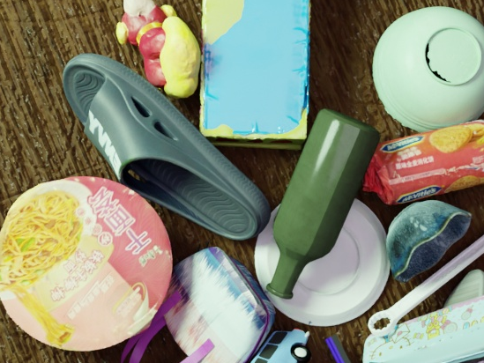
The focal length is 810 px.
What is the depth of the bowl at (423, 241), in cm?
90.0
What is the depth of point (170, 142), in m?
0.810
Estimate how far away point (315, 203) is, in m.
0.835
